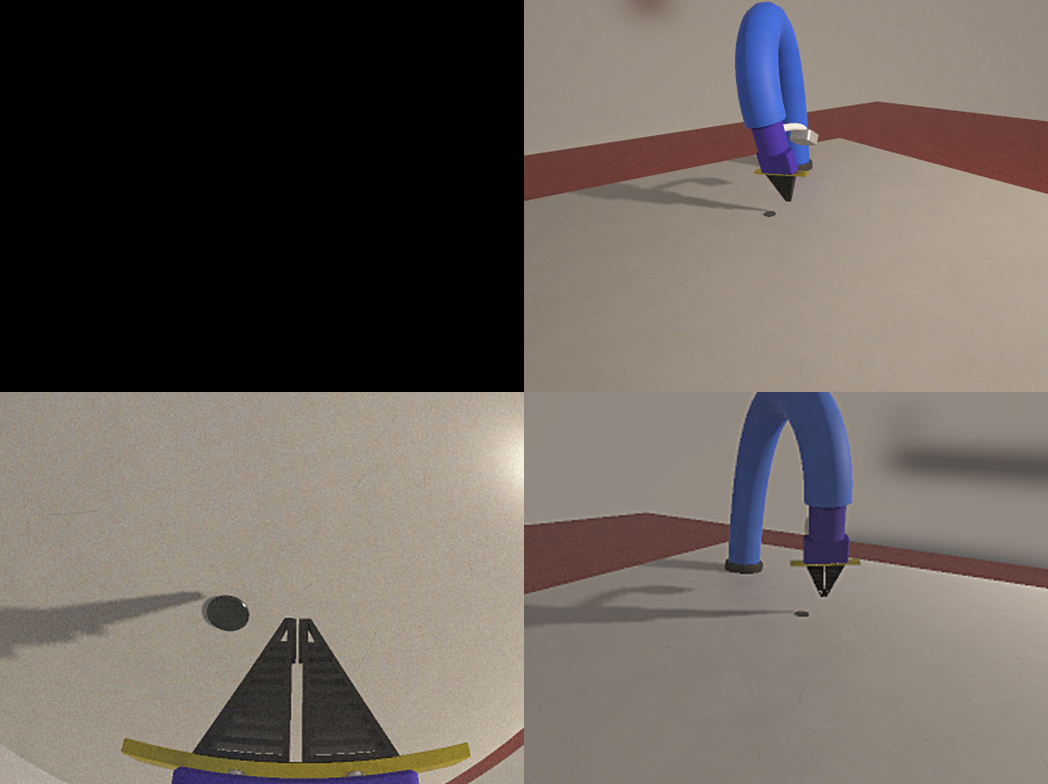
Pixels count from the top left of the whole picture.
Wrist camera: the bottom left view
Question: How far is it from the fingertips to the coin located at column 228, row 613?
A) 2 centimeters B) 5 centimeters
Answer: B

